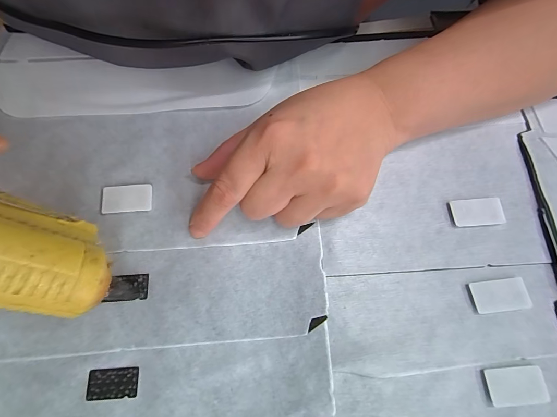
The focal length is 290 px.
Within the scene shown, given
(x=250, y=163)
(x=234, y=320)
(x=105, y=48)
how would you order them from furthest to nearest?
(x=105, y=48) > (x=234, y=320) > (x=250, y=163)

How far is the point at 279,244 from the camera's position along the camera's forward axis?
198 mm

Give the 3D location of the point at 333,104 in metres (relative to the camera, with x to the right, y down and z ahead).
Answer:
(0.032, -0.060, 0.169)

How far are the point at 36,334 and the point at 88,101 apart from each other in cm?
16.3

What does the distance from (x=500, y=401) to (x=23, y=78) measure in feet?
1.286

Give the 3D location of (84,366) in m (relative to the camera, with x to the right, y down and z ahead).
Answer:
(-0.115, 0.094, 0.175)

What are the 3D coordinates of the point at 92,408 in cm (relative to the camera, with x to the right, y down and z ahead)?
(-10.8, 11.6, 16.9)

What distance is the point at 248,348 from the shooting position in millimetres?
180

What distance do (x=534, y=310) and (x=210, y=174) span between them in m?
0.221

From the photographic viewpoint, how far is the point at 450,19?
0.242 meters

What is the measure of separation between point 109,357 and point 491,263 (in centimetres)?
24.5

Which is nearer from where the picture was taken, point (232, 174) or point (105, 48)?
point (232, 174)

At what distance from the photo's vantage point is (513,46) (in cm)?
17.7

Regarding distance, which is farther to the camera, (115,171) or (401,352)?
(115,171)

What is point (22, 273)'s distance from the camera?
0.130m

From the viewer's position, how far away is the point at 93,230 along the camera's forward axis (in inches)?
6.77

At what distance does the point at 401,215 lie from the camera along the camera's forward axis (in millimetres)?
202

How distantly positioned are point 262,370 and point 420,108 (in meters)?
0.188

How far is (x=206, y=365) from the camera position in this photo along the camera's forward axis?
0.176 metres

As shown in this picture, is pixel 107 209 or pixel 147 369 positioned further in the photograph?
pixel 107 209

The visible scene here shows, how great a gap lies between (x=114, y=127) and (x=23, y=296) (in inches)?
5.18

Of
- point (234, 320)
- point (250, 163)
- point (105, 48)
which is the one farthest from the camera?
point (105, 48)

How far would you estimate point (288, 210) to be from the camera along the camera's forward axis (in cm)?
17.6
